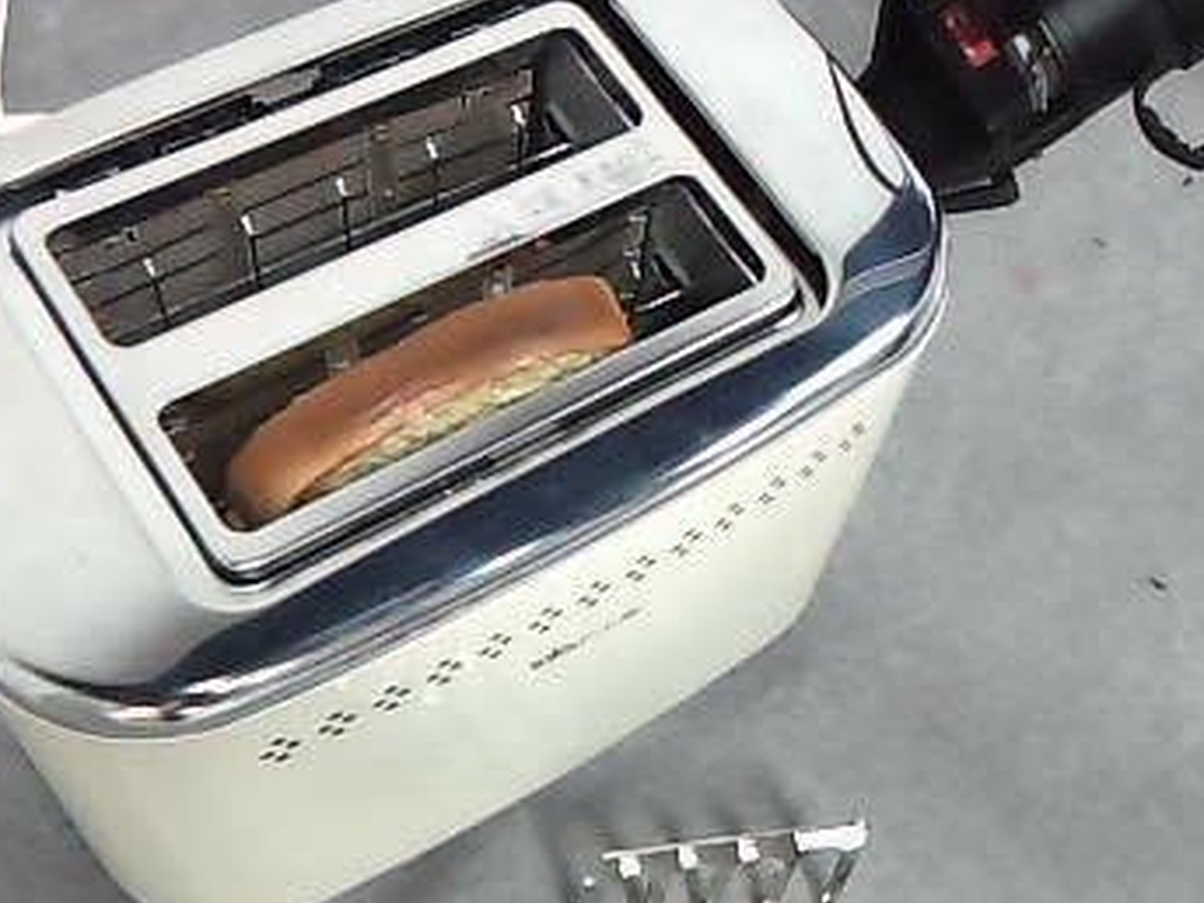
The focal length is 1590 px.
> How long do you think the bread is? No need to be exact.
10 cm
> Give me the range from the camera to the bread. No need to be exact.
35 cm
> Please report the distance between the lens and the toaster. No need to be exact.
32 cm
